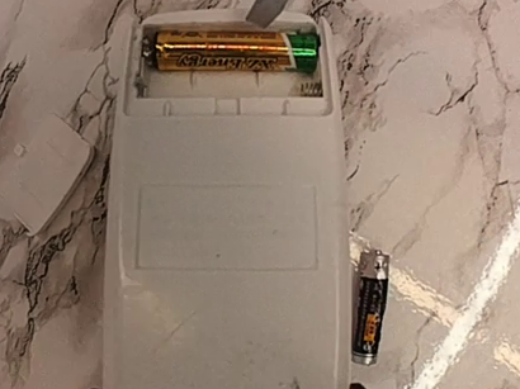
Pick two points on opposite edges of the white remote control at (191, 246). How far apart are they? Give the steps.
True size ~ 5.1 cm
Edges: (106, 245), (347, 249)
Size in the image = sqrt((347 - 106)**2 + (249 - 245)**2) = 241 px
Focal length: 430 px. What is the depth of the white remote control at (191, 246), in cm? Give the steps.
Depth = focal length * true size / size in the image = 430 * 5.1 / 241 = 9.1 cm
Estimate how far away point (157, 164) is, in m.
0.092
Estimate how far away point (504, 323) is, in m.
0.141
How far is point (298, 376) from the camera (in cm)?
8.0
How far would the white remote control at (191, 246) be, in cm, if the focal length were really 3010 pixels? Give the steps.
Depth = focal length * true size / size in the image = 3010 * 5.1 / 241 = 63.7 cm
